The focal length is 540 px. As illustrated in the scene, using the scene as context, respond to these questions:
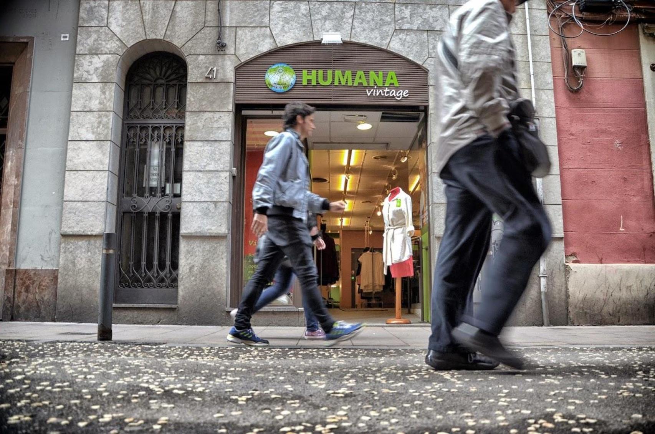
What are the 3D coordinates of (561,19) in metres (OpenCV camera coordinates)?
(3.61, -3.03, 8.27)

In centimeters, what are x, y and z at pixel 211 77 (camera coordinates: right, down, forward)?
(-171, -205, 790)

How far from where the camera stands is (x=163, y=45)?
322 inches

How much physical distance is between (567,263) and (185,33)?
6515 mm

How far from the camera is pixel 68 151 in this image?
25.3 feet

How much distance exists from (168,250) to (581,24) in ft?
23.4

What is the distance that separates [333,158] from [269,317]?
21.6 feet

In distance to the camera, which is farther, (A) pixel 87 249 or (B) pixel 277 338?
(A) pixel 87 249

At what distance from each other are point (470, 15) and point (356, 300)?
18.8 meters

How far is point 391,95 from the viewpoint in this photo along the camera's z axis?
26.3 feet

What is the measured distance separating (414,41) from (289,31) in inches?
74.0

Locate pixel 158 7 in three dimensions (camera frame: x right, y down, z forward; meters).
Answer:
(-2.55, -3.17, 8.11)

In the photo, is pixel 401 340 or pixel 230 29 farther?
pixel 230 29

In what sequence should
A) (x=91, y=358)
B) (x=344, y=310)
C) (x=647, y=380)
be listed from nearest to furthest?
(x=647, y=380)
(x=91, y=358)
(x=344, y=310)

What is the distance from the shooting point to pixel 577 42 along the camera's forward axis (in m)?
8.25

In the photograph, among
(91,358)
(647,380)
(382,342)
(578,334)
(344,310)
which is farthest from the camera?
(344,310)

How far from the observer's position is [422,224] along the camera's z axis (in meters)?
8.87

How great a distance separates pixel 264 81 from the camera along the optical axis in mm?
7949

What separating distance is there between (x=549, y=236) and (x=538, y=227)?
9 cm

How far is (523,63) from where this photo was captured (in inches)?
318

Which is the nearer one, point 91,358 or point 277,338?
point 91,358

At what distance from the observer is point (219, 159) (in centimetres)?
770

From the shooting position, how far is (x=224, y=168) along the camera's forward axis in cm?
766
